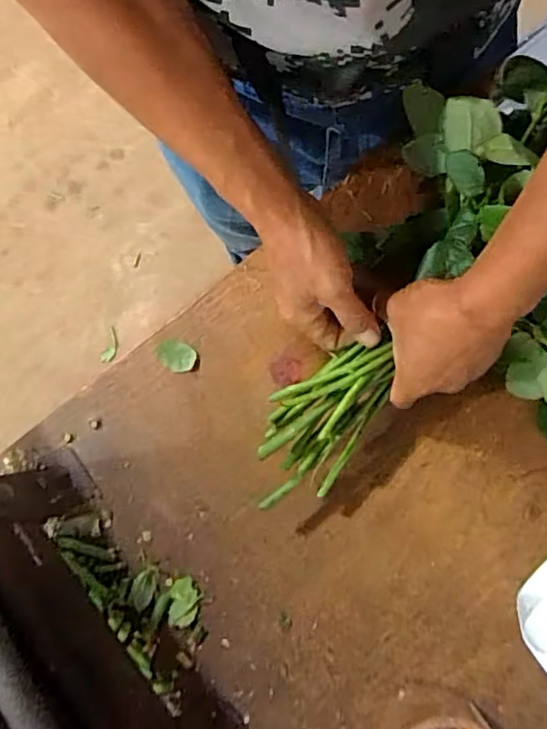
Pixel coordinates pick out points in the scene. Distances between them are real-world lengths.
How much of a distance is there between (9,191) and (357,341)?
1.126m

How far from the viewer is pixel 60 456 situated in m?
0.527

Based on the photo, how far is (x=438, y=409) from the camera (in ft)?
1.697

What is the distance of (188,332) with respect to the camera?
0.533 meters

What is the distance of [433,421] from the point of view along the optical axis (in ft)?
1.692

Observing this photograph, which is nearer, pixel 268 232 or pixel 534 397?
pixel 268 232

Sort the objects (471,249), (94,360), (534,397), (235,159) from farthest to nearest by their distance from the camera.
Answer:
(94,360), (534,397), (471,249), (235,159)

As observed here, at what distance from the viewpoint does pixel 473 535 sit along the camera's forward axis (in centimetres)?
49.8

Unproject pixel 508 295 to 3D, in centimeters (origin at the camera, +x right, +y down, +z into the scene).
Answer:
(14.4, -4.3, 34.0)

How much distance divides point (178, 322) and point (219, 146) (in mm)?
201

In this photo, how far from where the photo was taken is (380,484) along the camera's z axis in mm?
510

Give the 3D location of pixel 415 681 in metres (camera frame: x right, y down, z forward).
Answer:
(0.115, 0.249, 0.487)

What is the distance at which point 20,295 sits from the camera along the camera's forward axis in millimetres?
1271

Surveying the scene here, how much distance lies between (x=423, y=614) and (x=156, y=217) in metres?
1.008

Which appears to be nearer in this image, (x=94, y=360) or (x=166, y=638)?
(x=166, y=638)

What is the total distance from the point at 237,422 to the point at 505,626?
0.914 feet

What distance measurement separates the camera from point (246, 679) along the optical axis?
49.8 centimetres

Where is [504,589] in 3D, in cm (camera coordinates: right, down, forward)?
(19.3, 18.4, 49.2)

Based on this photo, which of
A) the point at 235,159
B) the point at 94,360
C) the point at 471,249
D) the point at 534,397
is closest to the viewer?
the point at 235,159

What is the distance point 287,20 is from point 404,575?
0.431 m

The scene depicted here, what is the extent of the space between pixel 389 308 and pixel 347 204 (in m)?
0.158

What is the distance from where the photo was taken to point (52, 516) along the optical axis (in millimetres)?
516

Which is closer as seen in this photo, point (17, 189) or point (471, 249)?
point (471, 249)
